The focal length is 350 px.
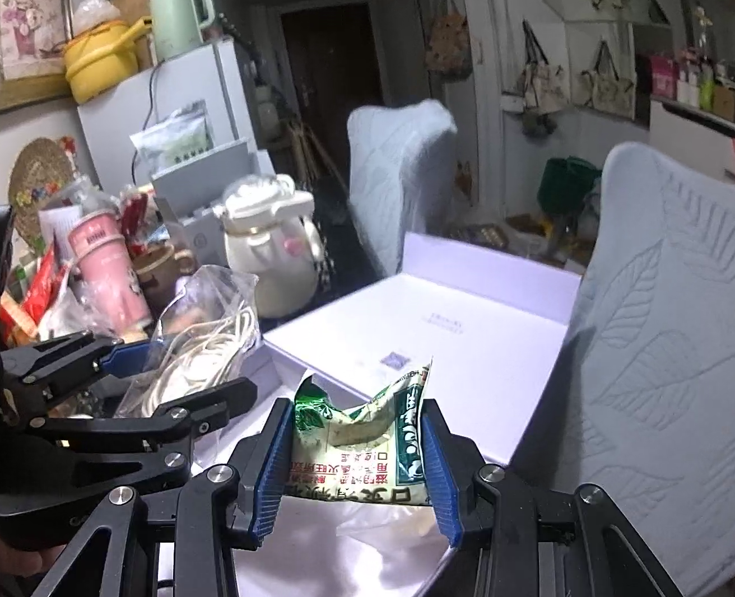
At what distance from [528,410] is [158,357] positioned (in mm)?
239

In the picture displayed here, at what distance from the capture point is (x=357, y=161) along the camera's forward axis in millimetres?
706

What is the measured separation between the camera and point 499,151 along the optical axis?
5.419ft

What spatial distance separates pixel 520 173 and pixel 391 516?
6.460 feet

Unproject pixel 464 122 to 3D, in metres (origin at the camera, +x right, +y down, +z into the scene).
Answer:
(0.592, -1.072, 1.844)

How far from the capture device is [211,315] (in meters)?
0.175

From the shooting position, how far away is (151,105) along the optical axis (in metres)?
0.698

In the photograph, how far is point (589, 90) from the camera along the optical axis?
57.39 inches

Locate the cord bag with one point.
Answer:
[206,343]

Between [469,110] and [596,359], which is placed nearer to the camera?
[596,359]

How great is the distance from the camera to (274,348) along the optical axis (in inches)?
11.34

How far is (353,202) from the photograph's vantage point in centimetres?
75.3

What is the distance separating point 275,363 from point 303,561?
17.5 cm

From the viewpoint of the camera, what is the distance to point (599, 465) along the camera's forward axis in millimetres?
291

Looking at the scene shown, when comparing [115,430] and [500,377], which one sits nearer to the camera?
[115,430]

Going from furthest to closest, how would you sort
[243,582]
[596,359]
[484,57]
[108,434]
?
[484,57] → [596,359] → [243,582] → [108,434]

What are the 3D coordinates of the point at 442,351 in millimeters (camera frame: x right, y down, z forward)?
(62, 44, 278)

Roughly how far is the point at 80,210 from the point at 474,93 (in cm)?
181.1
